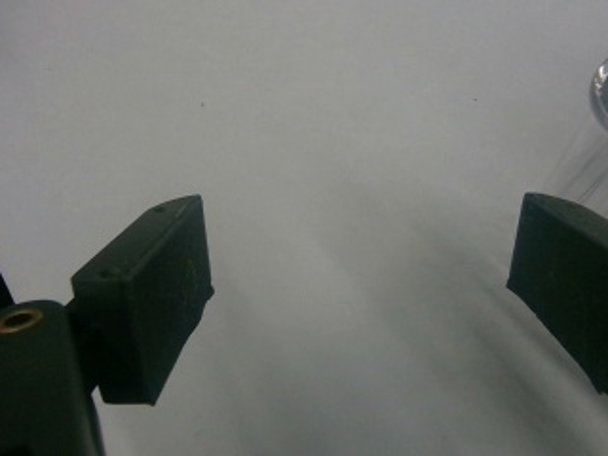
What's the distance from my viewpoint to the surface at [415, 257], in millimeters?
About 135 millimeters.
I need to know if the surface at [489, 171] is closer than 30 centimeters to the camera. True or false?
True.
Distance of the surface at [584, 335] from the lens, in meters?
Looks like 0.077 meters.
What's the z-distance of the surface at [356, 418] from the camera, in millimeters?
The depth is 125 millimeters.
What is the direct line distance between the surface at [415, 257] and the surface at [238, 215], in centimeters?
Approximately 6.8 centimeters.
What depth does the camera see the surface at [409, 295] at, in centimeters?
That's 13.2 centimeters.
